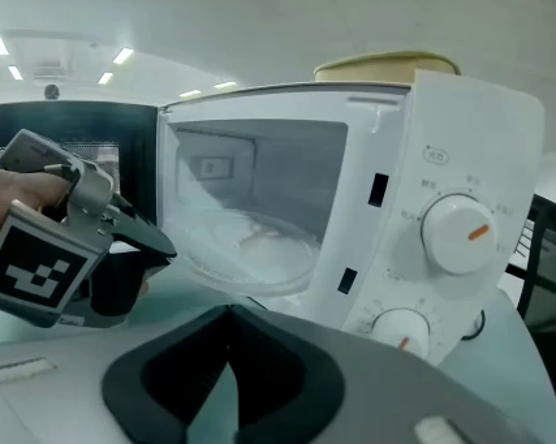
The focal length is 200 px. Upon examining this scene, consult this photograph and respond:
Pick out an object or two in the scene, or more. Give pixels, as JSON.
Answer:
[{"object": "plate", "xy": [254, 249]}, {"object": "control panel", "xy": [456, 249]}]

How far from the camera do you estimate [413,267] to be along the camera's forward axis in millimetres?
123

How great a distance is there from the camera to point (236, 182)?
0.523 m

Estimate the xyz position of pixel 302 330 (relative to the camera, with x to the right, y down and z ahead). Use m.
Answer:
(0.012, 0.046, 0.081)

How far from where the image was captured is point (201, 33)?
190.9 cm

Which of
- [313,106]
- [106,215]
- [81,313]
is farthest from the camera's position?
[313,106]

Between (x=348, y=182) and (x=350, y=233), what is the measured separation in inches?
1.73

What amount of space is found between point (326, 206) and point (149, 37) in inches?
122.03

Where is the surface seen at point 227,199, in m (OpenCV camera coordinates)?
(-0.133, -0.059, 0.508)

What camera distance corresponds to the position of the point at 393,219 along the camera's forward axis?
0.126 m

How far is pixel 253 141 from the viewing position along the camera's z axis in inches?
19.87

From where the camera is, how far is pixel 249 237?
34.9 cm

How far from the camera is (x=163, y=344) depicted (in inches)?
2.33

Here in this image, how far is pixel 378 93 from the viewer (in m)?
0.135

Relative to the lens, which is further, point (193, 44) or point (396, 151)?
point (193, 44)

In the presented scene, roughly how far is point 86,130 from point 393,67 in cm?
41.8

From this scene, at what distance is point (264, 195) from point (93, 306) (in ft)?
1.578

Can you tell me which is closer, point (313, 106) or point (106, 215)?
point (106, 215)
